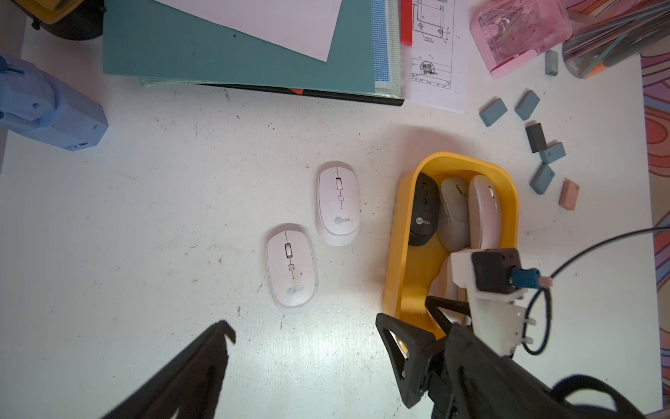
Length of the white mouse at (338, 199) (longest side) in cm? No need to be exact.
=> ~10 cm
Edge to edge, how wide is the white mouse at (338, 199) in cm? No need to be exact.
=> ~6 cm
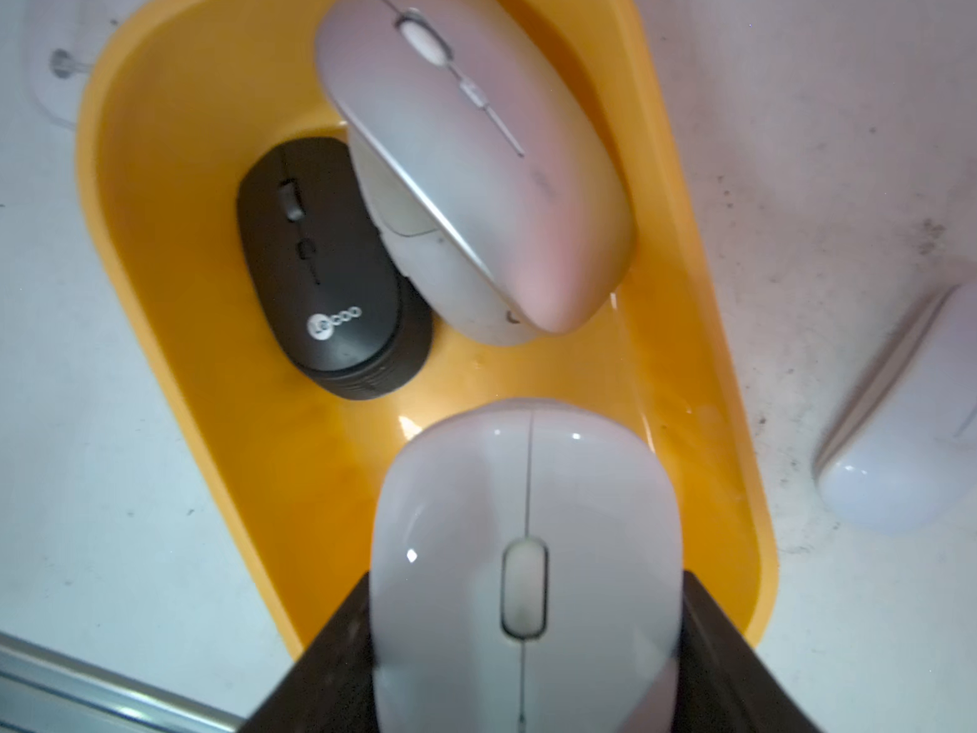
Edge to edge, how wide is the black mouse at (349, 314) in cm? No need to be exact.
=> ~5 cm
